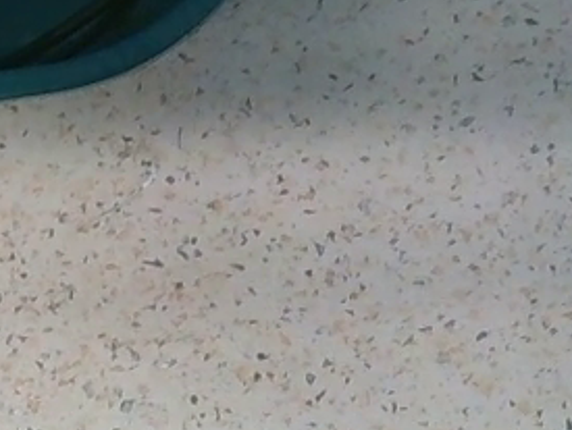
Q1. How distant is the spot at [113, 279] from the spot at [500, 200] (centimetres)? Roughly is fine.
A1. 11 cm

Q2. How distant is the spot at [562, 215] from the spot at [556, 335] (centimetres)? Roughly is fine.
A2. 3 cm

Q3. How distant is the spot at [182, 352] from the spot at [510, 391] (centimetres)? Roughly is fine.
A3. 9 cm

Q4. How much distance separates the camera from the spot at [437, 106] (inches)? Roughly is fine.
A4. 9 in

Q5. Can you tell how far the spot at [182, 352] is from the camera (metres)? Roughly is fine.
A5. 0.22 m

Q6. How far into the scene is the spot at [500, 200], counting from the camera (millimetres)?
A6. 226 mm

